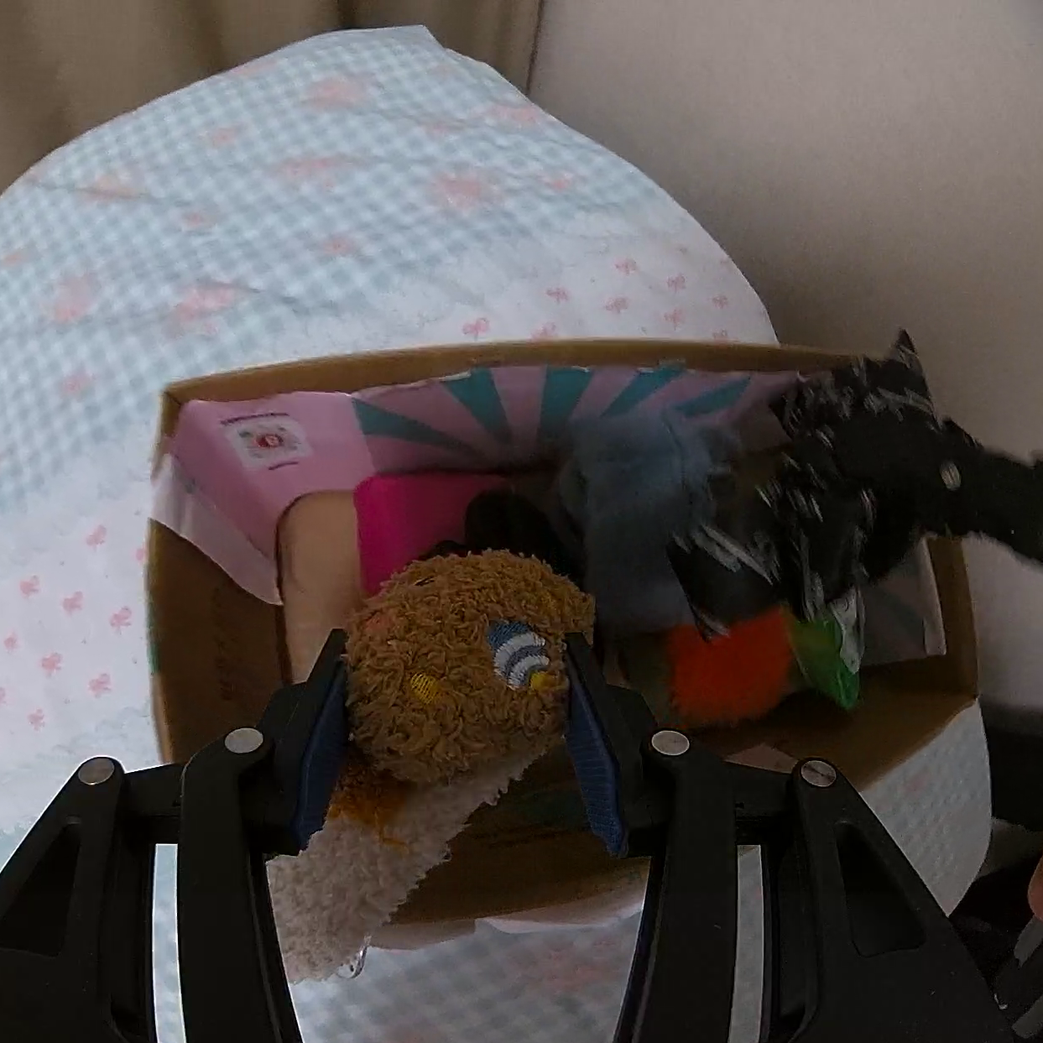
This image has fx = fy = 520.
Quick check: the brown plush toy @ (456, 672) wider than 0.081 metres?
no
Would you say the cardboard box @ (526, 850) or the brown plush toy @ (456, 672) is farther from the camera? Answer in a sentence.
Comparing the cardboard box @ (526, 850) with the brown plush toy @ (456, 672), the object at greater depth is the cardboard box.
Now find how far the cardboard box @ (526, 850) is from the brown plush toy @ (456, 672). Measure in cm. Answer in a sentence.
Going straight from the brown plush toy @ (456, 672) to the cardboard box @ (526, 850) covers 9.8 centimetres.
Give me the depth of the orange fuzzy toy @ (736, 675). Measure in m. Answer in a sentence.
The camera sees the orange fuzzy toy @ (736, 675) at a depth of 0.189 metres.
